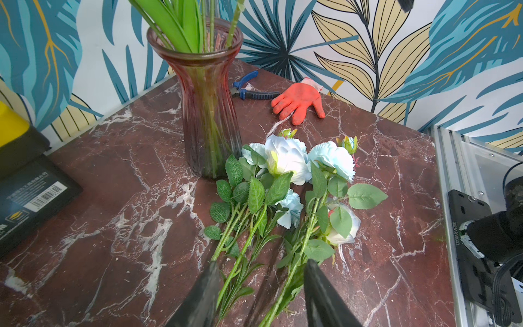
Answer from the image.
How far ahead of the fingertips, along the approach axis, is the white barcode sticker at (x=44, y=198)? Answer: Still 5.7 in.
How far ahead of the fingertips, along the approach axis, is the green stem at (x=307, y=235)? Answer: Still 5.0 in.
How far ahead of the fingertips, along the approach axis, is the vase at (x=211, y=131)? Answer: Still 7.7 in.
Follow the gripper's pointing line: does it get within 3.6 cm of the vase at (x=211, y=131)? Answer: no
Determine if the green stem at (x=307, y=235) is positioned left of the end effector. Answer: no
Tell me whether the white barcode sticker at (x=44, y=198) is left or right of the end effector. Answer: That's left.
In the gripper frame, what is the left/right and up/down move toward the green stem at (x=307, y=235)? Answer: Aligning the claw with the green stem at (x=307, y=235) in the gripper's frame takes 2.6 in to the right and 4.6 in down.
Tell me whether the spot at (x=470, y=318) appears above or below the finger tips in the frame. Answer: In the frame, the spot at (x=470, y=318) is below the finger tips.
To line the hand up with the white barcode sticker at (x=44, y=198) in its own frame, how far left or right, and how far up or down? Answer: You'd move 11.9 in to the left and 2.7 in down.
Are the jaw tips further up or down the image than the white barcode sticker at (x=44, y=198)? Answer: The jaw tips are further down in the image.
